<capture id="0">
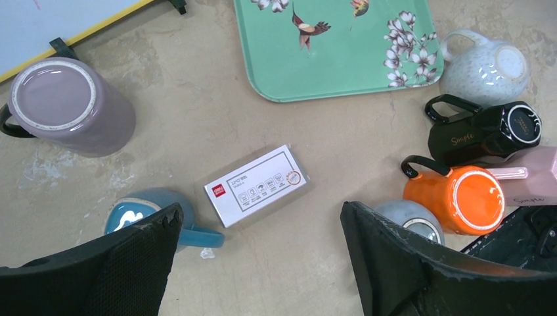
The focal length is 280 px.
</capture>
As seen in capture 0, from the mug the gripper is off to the right.
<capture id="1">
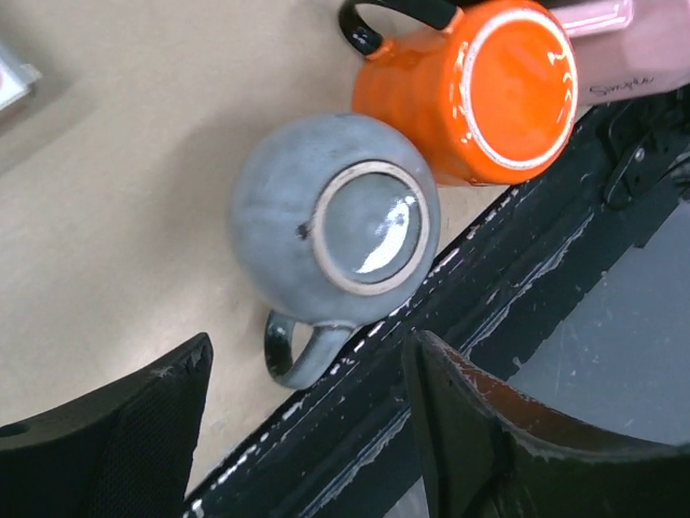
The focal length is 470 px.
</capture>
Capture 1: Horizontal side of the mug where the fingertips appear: left
